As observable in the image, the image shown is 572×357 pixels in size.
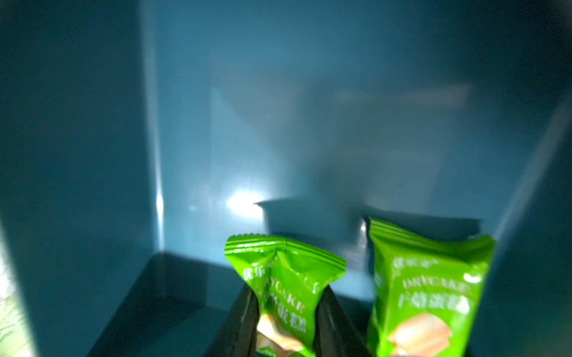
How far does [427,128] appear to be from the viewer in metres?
0.089

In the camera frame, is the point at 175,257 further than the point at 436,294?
Yes

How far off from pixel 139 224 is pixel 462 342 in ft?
0.560

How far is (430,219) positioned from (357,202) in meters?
0.035

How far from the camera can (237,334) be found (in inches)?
2.47

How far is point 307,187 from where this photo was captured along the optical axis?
103 millimetres

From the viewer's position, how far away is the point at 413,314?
0.288 ft

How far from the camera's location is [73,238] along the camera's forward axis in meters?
0.086

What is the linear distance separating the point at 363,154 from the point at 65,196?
12.8cm

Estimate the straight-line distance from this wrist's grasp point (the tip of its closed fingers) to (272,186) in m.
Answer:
0.047

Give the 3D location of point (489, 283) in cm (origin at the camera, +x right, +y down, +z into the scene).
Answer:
(10.2, 4.9, 9.8)

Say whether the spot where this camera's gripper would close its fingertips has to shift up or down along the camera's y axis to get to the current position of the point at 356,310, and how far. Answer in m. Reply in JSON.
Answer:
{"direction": "down", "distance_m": 0.021}

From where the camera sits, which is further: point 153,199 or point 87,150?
point 153,199

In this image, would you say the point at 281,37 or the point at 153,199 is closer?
the point at 281,37

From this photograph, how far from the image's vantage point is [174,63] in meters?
0.099

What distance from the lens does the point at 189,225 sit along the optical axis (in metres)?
0.121

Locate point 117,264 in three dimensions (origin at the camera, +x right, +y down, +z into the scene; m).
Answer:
(-0.089, 0.045, 0.107)

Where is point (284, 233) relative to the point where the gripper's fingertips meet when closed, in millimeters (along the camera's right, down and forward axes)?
(0, -21, 16)

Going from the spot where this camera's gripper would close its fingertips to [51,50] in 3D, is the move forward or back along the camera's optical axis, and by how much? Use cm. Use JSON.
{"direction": "back", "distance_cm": 2.6}

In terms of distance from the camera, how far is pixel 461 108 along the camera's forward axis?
8.5 centimetres

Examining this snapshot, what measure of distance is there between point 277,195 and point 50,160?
0.091m

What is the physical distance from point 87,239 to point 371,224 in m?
0.130

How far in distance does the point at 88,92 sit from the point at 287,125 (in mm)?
84

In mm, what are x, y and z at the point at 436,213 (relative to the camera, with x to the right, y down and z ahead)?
(74, 17, 97)

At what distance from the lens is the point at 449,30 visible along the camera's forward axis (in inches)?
3.13
